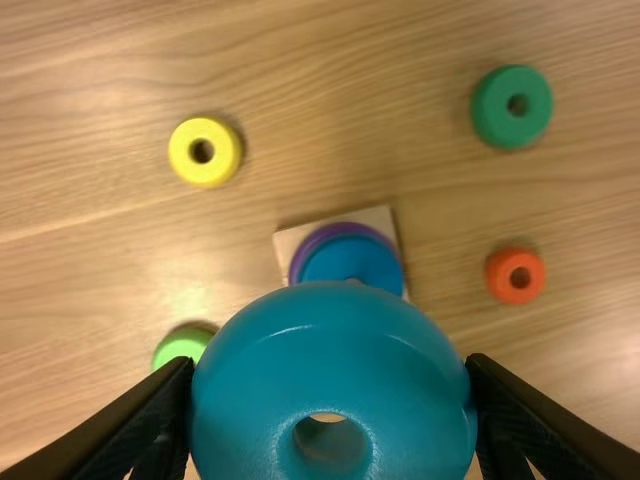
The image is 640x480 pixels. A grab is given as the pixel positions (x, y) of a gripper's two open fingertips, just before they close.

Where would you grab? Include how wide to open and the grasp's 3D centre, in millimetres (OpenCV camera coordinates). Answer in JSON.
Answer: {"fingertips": [[491, 56], [519, 160]], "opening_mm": 78, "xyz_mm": [134, -94, 285]}

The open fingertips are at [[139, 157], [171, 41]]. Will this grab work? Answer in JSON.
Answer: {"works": false, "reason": "misses"}

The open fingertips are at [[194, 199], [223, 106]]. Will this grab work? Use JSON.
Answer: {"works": true}

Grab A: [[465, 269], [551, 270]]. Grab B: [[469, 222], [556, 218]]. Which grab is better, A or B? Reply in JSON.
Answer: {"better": "A", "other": "misses"}

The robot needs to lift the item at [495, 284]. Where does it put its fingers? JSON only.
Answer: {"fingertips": [[491, 309], [525, 235]]}

